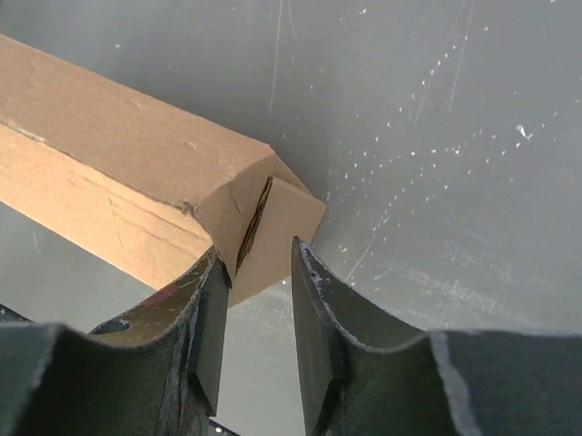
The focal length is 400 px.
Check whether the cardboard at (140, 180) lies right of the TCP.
nope
